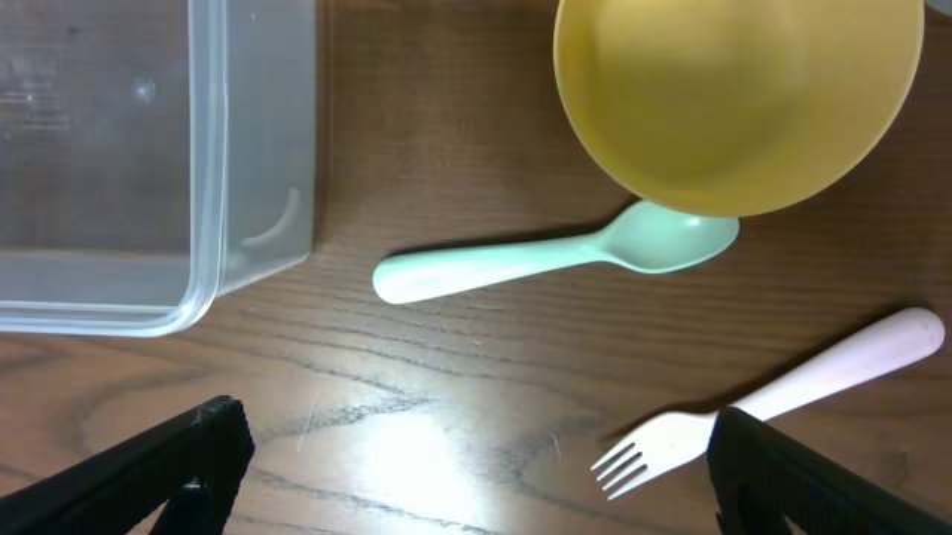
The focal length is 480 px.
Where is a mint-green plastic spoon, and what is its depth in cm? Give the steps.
Position in the image: (549, 260)
Endpoints: (375, 269), (738, 227)
Apparent size = √((738 − 375)² + (269 − 227)²) = 365 px
Actual size ≈ 16.1 cm
Distance = focal length × actual size / apparent size = 480 × 16.1 / 365 = 21.2 cm
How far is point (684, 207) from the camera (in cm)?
16.9
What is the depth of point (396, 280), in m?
0.225
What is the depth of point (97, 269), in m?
0.243
